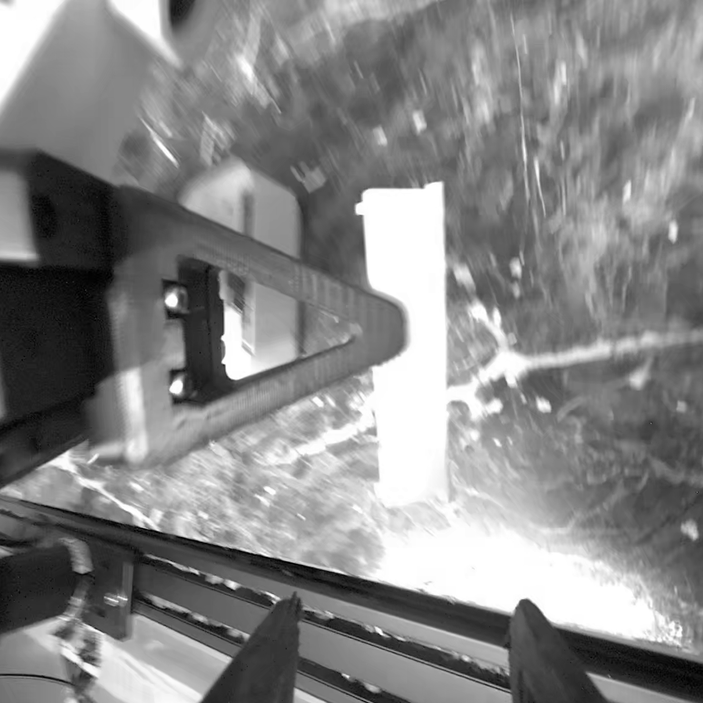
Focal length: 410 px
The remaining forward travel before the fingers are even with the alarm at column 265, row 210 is 219 mm.
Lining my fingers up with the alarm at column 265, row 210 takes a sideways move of 91 mm to the left.
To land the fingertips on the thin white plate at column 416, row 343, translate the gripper 4 mm to the right, 36 mm up and 64 mm forward.
